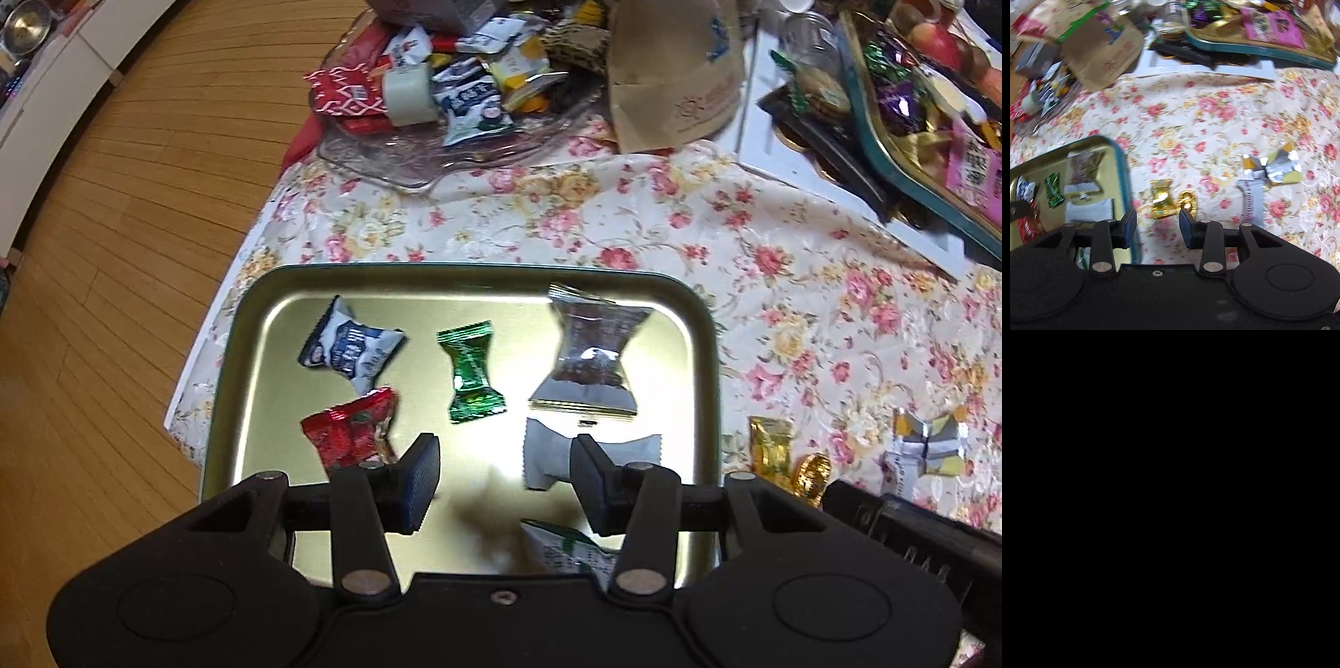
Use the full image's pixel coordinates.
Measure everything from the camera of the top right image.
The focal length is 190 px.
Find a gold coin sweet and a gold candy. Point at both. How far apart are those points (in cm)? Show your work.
Gold coin sweet: pixel (1189, 200), depth ≈ 22.1 cm
Gold candy: pixel (1162, 200), depth ≈ 23.1 cm
Difference across the image ≈ 3.2 cm
Depth difference = 23.1 - 22.1 = 1.0 cm
Distance = √(difference across the image² + depth difference²) = √(3.2² + 1.0²) = 3.4 cm
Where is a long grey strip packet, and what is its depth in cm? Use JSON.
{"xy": [1250, 200], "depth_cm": 19.9}
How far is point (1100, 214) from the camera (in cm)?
24.2
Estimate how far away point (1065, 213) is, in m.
0.256
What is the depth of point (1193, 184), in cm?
23.9
